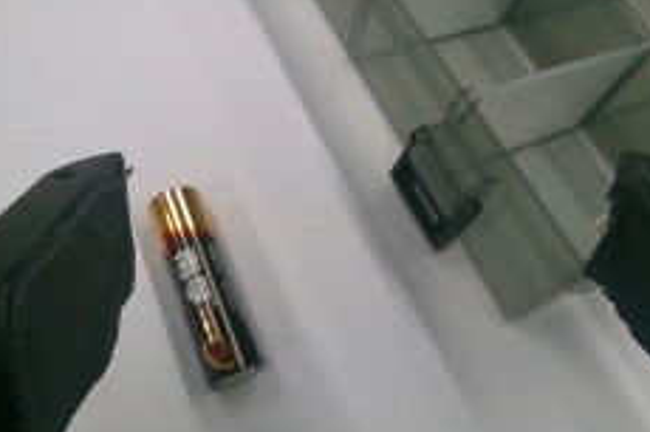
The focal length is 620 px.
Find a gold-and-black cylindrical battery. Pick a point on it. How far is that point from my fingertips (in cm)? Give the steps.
Where the fingertips would meet: pixel (361, 182), depth ≈ 11.2 cm
Gold-and-black cylindrical battery: pixel (216, 320), depth ≈ 14.2 cm
Forward = object depth − fingertip depth = 14.2 − 11.2 = 3.0 cm
Right of the fingertips ≈ -3.1 cm
Down from the fingertips ≈ 3.4 cm
Total distance = √(forward² + right² + down²) = √(3.0² + (-3.1)² + 3.4²) = 5.5 cm
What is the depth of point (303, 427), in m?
0.145
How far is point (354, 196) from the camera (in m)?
0.181
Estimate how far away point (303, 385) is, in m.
0.150
